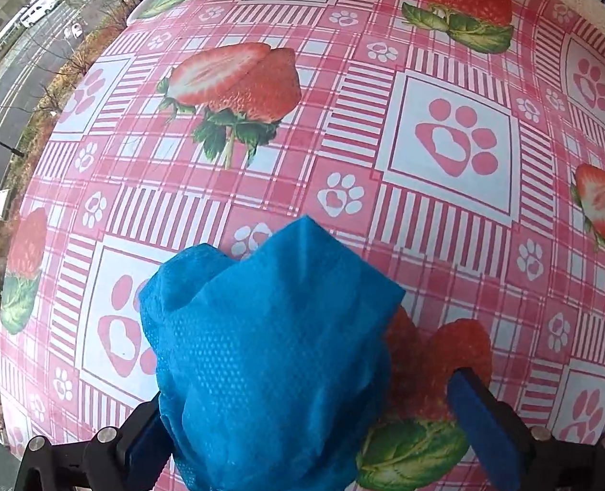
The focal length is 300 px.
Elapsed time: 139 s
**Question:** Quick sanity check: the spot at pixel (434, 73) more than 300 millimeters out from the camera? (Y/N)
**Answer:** N

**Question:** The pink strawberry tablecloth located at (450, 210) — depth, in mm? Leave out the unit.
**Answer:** 114

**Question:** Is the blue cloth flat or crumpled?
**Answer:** Crumpled

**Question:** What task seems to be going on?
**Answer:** Picking up a blue cloth

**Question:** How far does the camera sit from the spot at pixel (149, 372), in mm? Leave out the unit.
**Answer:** 107

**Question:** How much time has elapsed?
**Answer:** 139 seconds have elapsed.

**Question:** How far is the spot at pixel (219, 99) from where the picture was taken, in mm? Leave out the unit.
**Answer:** 132

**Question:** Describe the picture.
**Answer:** A crumpled blue cloth lies between gripper fingers on a pink checked tablecloth with strawberries and paw prints, with a road visible at the upper left.

